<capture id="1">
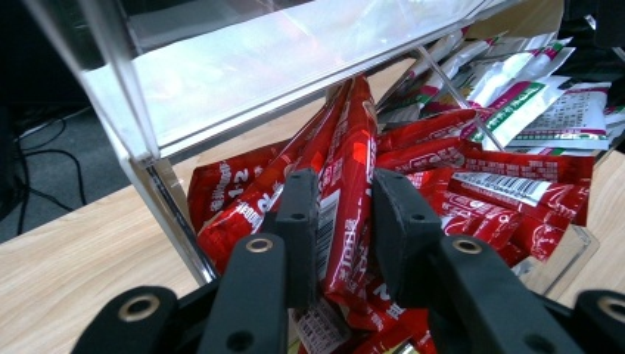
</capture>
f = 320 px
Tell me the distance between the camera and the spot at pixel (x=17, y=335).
29.1 centimeters, roughly.

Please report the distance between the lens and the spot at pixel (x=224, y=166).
10.9 centimeters from the camera.

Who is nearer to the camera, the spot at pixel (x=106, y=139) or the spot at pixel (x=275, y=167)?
The spot at pixel (x=275, y=167) is nearer.

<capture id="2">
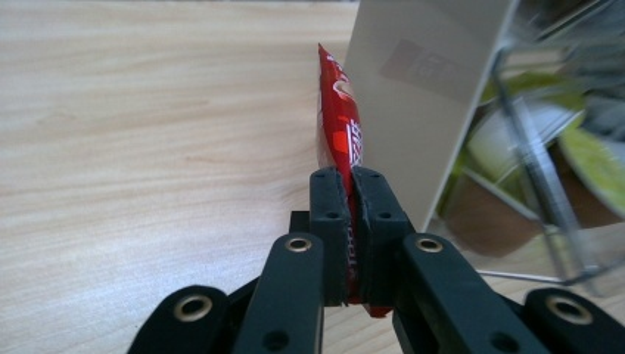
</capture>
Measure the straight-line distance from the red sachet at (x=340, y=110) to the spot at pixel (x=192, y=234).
My estimate is 11.8 centimeters.

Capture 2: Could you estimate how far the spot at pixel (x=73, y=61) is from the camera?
About 25.7 centimeters.

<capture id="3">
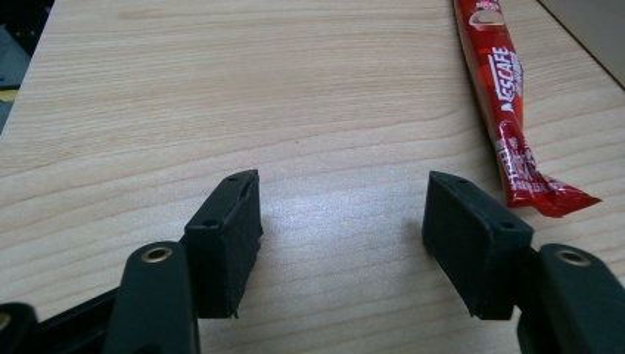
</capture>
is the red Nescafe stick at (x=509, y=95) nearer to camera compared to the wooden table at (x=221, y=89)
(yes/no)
Yes.

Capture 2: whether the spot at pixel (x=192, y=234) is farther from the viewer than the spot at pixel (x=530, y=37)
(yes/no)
Yes.

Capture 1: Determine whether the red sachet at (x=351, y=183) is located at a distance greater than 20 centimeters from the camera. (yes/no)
No.

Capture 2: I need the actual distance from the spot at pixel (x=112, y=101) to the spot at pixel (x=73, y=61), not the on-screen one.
It's about 6.1 centimeters.

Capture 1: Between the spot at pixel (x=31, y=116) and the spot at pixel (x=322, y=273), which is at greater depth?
Farther: the spot at pixel (x=31, y=116)

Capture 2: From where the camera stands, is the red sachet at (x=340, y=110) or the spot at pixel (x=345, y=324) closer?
It looks like the red sachet at (x=340, y=110) is nearer.

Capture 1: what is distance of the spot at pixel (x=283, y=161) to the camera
11.1 centimeters or so.

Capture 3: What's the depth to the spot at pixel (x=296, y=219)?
Estimated at 11.2 centimeters.

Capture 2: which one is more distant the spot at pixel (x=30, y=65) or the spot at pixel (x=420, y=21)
I'd go with the spot at pixel (x=30, y=65).

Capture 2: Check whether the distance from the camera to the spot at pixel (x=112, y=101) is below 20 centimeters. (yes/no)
No.

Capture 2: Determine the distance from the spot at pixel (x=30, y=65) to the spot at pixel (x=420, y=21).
Just about 28.6 centimeters.

